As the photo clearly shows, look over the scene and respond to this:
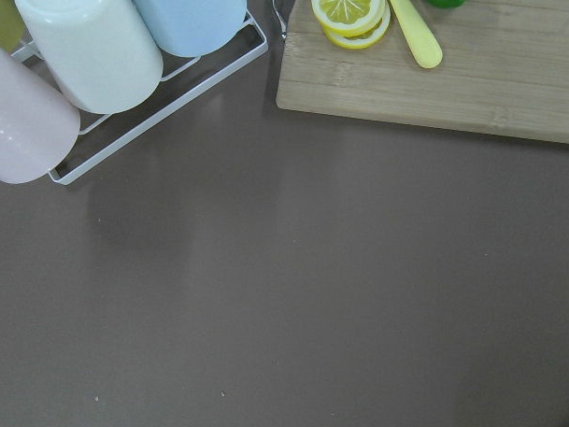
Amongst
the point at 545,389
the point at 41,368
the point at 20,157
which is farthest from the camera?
the point at 41,368

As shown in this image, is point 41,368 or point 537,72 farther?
point 41,368

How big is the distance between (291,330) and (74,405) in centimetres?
20.1

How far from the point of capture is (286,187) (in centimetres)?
38.2

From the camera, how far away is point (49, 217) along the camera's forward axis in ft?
1.308

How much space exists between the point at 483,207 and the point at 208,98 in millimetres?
259

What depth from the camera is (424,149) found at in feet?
1.231

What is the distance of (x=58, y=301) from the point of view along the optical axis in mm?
390

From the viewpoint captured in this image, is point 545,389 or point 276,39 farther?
point 276,39

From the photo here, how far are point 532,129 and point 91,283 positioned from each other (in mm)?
400

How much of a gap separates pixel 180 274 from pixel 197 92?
16.5cm

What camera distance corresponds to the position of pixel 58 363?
0.384 m

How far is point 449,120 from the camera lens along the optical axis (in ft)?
1.190

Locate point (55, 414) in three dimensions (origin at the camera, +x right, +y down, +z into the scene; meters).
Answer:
(-0.200, 0.176, 0.379)

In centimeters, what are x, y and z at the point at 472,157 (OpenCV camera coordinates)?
(16.1, -4.8, 37.1)

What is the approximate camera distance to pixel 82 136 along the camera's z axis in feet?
1.326

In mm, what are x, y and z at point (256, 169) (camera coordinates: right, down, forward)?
(-25, -39, 387)

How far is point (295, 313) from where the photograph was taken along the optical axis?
1.215ft

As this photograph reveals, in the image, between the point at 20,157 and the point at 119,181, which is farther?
the point at 119,181

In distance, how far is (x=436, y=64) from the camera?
0.361m

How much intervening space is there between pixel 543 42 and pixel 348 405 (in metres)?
0.344

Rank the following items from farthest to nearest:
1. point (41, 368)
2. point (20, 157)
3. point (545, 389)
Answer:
point (41, 368)
point (545, 389)
point (20, 157)

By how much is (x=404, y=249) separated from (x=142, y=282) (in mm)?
229
